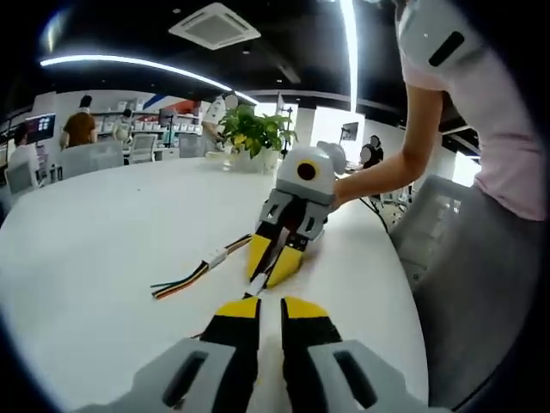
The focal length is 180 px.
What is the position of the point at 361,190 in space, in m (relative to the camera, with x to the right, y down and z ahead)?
(0.168, -0.045, 0.312)

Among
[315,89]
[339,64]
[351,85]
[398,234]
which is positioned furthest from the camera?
[315,89]

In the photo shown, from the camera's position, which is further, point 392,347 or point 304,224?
point 304,224

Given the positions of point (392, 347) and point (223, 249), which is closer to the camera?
point (392, 347)

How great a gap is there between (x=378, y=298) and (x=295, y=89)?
5732mm

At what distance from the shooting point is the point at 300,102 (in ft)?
16.24

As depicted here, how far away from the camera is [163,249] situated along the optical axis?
0.19 m

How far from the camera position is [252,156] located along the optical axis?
0.77 m

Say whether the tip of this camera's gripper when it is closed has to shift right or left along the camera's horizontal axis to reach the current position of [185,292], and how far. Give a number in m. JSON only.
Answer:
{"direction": "left", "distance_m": 0.078}

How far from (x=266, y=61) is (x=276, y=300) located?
453.5 cm

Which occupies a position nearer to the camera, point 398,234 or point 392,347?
point 392,347

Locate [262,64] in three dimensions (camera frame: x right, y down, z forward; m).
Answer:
(-0.243, -3.511, 3.192)

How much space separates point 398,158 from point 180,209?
449mm

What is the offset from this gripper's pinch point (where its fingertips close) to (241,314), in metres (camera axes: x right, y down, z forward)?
(-0.014, 0.002, -0.041)

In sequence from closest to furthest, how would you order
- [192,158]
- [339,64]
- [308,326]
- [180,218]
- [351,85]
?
[308,326] < [180,218] < [192,158] < [339,64] < [351,85]

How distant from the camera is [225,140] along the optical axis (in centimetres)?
83.9

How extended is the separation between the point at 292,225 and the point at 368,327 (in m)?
0.15

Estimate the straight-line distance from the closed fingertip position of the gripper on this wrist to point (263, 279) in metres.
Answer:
0.05

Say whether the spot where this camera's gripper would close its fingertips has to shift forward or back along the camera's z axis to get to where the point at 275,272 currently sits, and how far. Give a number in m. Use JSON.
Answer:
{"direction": "forward", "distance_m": 0.046}

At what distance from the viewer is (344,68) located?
105.03 inches

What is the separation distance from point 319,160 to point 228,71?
5182 millimetres

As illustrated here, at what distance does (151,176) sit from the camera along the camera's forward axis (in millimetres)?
545

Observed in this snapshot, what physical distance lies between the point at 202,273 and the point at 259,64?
465.6 cm

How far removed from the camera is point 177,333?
10.0 centimetres

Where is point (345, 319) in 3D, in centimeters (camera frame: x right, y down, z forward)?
(6.7, 9.6, 13.5)

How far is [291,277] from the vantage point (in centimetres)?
18.8

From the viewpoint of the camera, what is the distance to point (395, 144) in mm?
4170
